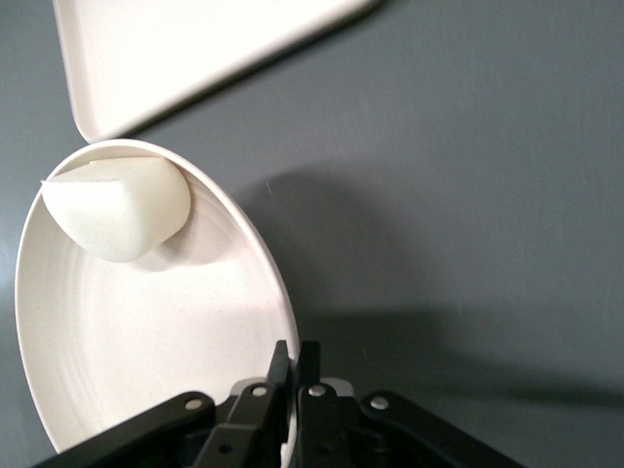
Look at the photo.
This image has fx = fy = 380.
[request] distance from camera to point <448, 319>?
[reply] 17.9 cm
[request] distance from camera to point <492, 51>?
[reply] 15.8 cm
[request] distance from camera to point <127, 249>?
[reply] 17.7 cm
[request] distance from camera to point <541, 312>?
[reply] 15.8 cm
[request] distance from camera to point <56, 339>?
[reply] 23.2 cm
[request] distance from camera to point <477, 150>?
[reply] 16.5 cm
